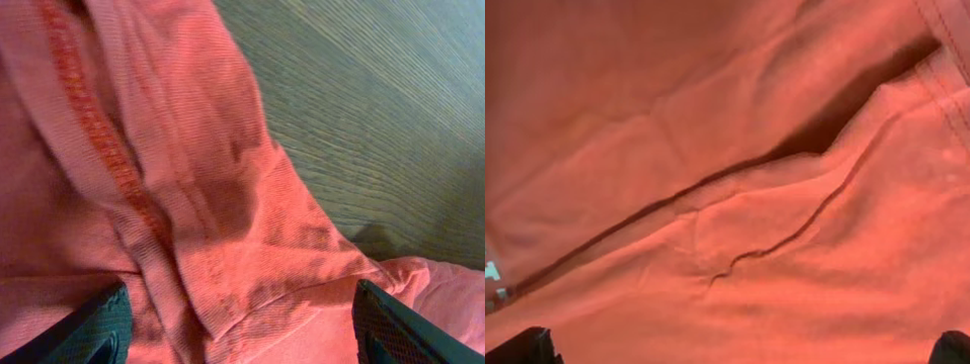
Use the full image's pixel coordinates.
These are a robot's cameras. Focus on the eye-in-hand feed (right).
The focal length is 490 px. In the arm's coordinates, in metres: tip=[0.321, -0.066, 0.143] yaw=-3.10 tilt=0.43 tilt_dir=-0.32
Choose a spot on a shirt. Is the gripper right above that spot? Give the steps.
Shirt: at (716, 131)
Going straight down, the gripper lands at: (871, 166)
Offset right in the picture ≈ -0.081 m
Offset up in the picture ≈ 0.009 m
Picture right, in the arm's axes = (cos(yaw), sin(yaw)) = (cos(-3.10), sin(-3.10)) = (-0.999, -0.042)
Picture up, in the arm's axes = (-sin(yaw), cos(yaw)) = (0.042, -0.999)
Move = offset right * picture right + offset up * picture up = -0.081 * (-0.999, -0.042) + 0.009 * (0.042, -0.999) = (0.081, -0.006) m
Goal = tip + move = (0.321, -0.066) + (0.081, -0.006) = (0.402, -0.072) m
Distance to move = sqrt(0.081^2 + (-0.006)^2) = 0.081 m
Lined up (within 0.02 m)? 0.081 >= 0.02, so no
